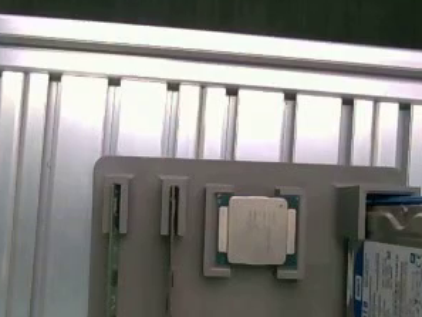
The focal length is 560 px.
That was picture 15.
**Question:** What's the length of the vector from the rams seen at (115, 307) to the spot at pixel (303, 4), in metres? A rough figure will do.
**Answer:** 1.08m

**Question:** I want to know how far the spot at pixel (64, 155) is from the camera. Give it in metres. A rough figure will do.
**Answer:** 0.37m

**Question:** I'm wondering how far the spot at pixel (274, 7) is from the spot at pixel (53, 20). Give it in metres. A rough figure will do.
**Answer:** 0.98m

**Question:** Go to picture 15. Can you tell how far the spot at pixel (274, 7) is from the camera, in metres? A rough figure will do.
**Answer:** 1.29m

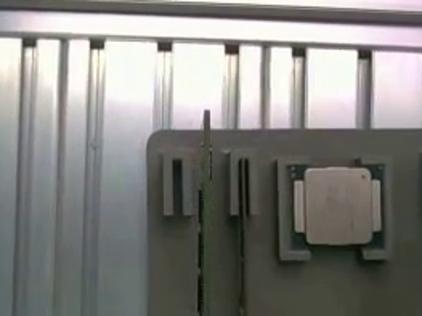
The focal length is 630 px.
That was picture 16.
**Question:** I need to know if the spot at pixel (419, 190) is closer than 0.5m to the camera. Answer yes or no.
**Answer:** Yes

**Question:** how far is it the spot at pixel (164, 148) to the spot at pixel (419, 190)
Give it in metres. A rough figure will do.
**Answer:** 0.15m

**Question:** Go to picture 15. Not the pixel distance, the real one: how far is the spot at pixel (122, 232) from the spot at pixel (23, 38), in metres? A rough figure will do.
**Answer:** 0.15m

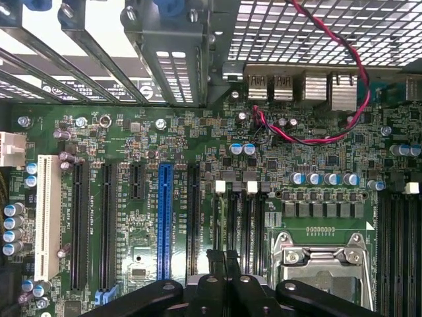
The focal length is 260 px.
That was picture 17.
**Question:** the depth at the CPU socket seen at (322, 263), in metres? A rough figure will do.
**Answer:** 0.19m

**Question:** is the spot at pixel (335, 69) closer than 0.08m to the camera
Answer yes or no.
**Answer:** No

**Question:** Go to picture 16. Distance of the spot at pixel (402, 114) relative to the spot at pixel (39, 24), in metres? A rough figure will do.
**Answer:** 0.22m

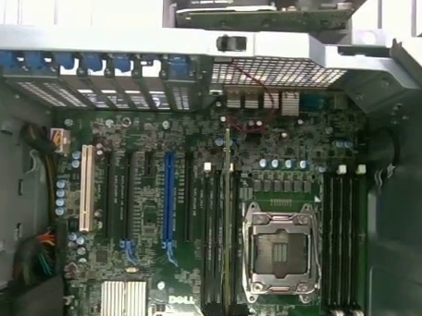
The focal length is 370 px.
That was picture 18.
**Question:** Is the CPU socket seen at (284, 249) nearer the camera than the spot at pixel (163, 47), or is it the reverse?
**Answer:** The spot at pixel (163, 47)

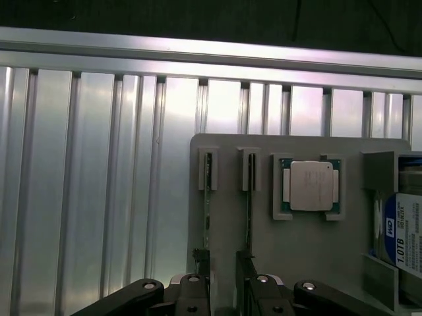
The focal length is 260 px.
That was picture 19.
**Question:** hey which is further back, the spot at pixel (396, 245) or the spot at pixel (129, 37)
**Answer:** The spot at pixel (129, 37)

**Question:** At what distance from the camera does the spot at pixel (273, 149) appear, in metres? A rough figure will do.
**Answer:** 0.24m

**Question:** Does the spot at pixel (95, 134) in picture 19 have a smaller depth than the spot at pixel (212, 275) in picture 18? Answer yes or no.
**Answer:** Yes

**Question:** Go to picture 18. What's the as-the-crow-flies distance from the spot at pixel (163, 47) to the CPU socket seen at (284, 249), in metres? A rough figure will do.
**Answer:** 0.24m

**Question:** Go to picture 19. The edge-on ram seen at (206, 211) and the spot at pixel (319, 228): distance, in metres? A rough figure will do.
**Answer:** 0.11m

